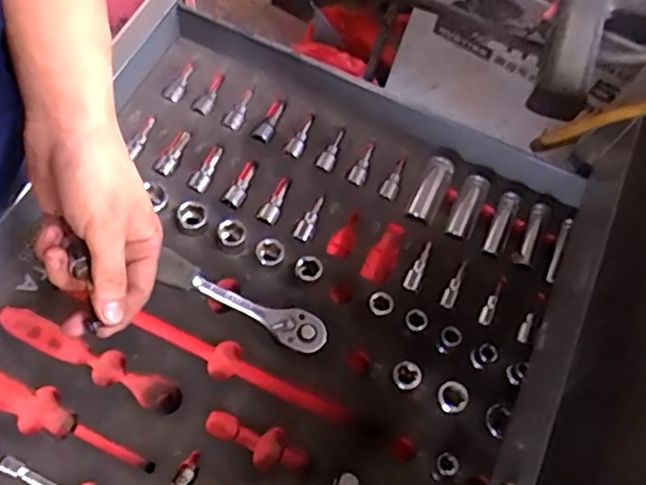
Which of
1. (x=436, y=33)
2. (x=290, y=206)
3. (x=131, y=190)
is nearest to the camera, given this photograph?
(x=131, y=190)

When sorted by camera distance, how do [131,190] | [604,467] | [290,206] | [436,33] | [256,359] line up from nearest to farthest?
[604,467], [131,190], [256,359], [290,206], [436,33]

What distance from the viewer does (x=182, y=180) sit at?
49.0 cm

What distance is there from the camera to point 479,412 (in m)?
0.43

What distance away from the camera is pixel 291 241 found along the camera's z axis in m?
0.48

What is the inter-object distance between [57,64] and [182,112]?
0.652 ft

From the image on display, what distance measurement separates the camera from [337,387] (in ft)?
1.40

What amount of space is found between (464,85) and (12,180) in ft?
1.86

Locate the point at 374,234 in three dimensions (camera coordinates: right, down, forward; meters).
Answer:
(0.039, -0.005, 0.502)

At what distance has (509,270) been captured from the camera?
50.6 cm

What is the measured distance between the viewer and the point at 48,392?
1.295ft

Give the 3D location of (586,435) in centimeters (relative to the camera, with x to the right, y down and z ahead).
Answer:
(12.9, 9.7, 30.9)

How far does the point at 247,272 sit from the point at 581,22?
16.00 inches

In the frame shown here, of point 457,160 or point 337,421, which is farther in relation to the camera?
point 457,160

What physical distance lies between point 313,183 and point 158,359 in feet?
0.64

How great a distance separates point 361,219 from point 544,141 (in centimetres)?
16.5

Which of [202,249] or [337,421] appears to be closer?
[337,421]

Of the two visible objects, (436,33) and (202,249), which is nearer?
(202,249)

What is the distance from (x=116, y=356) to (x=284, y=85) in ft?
0.92

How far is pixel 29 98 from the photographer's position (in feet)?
1.11

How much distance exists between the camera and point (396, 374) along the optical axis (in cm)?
42.8

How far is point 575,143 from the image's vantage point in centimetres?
62.3

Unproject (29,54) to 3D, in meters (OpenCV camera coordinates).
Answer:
(-0.160, -0.101, 0.328)
